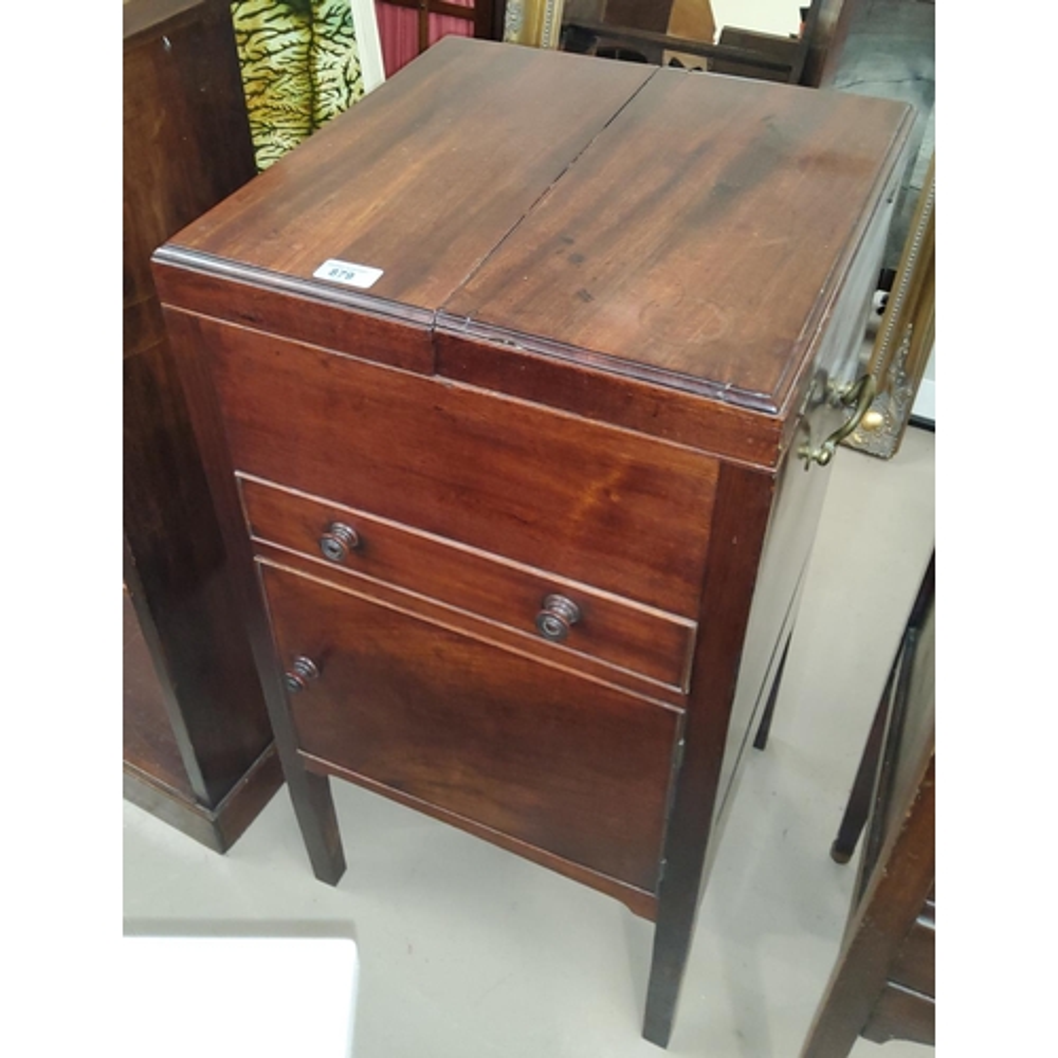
The estimate for the length of the mahogany bedside cabinet is 0.75 metres.
The mahogany bedside cabinet is roughly 0.49 metres across.
Between the wooden cabinet lid at pixel (x=576, y=210) and the ornate gilded frame at pixel (x=904, y=335), the one lying at greater depth is the ornate gilded frame.
Along its longest axis, the wooden cabinet lid at pixel (x=576, y=210) measures 0.54 metres.
